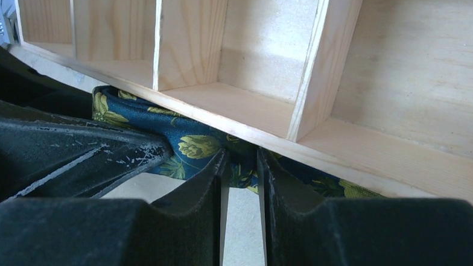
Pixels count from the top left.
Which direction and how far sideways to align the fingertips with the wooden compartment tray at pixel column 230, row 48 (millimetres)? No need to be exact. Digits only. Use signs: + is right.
-8
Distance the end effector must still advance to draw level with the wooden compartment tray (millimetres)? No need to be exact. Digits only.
59
